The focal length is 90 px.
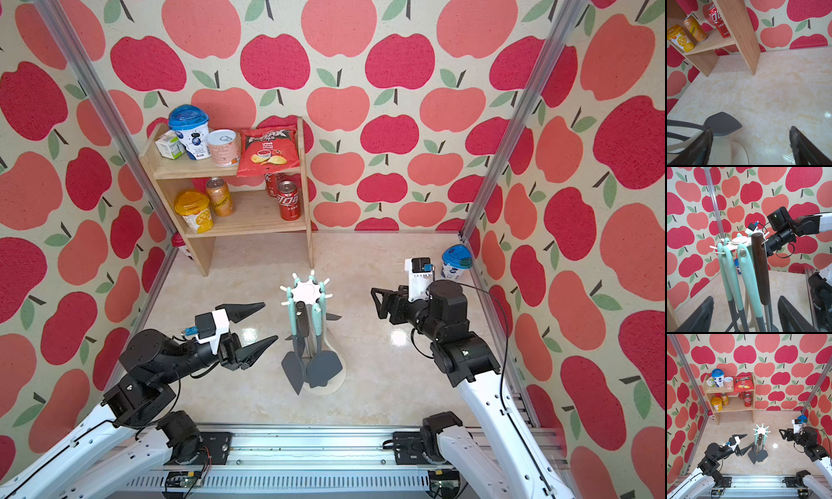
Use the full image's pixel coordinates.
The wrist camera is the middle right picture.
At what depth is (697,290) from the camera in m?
0.702

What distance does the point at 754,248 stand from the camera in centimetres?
12.8

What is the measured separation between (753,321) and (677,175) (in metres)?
0.867

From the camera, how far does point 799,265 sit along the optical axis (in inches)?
29.34

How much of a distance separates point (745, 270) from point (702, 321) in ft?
0.219

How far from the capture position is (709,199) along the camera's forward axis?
2.671ft

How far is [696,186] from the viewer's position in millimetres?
702

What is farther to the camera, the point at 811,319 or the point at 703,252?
the point at 703,252

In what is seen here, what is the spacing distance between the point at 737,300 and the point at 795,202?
2.190 feet

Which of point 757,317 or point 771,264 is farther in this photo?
point 771,264

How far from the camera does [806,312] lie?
0.437 m

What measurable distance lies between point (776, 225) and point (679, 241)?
2.060ft

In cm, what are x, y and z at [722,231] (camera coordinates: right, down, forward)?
(-27.1, -17.5, 92.7)

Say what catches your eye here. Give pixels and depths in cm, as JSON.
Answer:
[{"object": "dark brown handle", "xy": [760, 270], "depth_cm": 13.5}]

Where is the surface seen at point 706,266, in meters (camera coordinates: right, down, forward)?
(-0.372, 0.138, 0.784)

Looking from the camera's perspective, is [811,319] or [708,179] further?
[708,179]

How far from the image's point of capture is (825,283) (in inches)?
14.45

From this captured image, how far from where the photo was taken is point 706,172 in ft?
2.523
